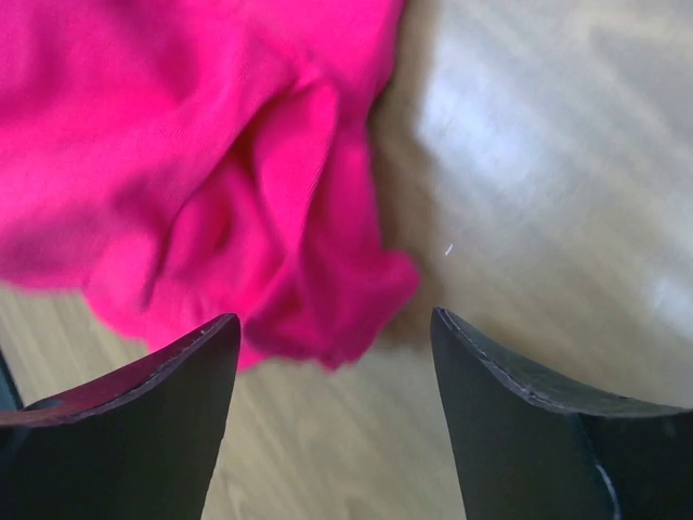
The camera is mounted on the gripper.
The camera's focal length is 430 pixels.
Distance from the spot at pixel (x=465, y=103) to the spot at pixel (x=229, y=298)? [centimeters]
12.4
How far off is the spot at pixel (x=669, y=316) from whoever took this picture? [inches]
5.5
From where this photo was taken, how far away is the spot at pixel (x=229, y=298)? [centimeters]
17.6
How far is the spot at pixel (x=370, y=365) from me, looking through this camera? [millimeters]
199
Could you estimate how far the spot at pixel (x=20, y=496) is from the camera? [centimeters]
5.6
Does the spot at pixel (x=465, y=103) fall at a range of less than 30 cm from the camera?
Yes
